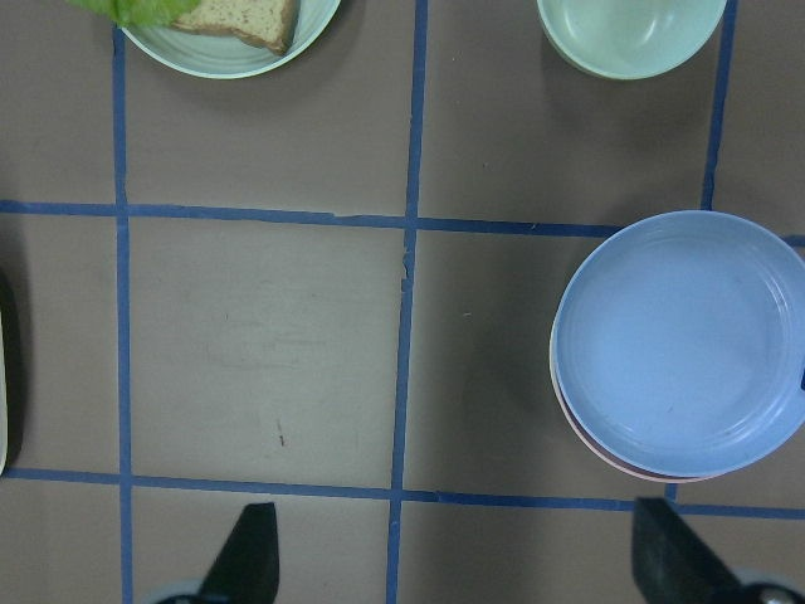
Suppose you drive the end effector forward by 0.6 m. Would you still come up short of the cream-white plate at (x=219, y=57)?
No.

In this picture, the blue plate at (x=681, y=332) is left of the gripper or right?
Relative to the end effector, the blue plate at (x=681, y=332) falls on the right.

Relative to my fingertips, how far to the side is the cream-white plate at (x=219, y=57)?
To be in line with the cream-white plate at (x=219, y=57), the fingertips should slide 0.163 m left.

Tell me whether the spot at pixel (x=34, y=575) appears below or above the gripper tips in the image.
In the image, the spot at pixel (x=34, y=575) is below the gripper tips.

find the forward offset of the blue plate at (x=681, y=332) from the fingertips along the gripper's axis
In the pointing direction, the distance still to close between the jaws and the blue plate at (x=681, y=332) is 0.331 m.

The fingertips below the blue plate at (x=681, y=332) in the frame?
Yes.

